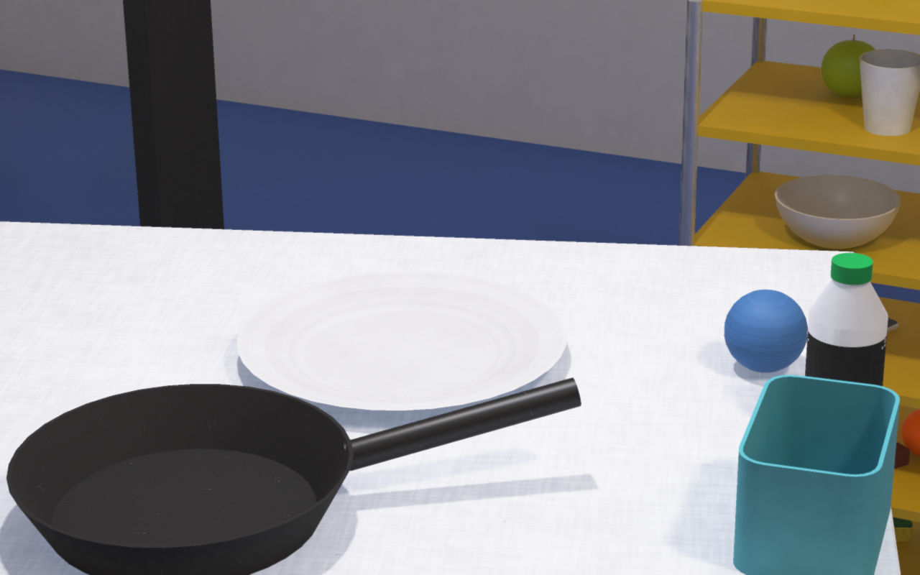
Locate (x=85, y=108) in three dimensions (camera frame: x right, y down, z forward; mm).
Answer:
(-923, -442, 5118)

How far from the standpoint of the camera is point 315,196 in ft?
14.91

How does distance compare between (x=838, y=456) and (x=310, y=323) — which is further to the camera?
(x=310, y=323)

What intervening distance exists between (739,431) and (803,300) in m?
0.26

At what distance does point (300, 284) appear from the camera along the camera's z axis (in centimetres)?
184.3

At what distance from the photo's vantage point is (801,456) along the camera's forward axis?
1.49 m

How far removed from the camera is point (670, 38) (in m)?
4.61

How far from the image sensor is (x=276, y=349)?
169.2 centimetres

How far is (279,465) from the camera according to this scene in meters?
1.53

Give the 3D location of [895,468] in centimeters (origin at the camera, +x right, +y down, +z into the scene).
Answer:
(62.8, 26.1, 299.3)

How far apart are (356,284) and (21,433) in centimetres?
34.4

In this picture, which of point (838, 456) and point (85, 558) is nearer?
point (85, 558)

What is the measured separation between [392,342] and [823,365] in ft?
1.23

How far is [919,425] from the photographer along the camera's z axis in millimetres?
2993

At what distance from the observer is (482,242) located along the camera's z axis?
6.325ft

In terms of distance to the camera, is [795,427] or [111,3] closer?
[795,427]

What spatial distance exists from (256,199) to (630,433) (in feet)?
9.93
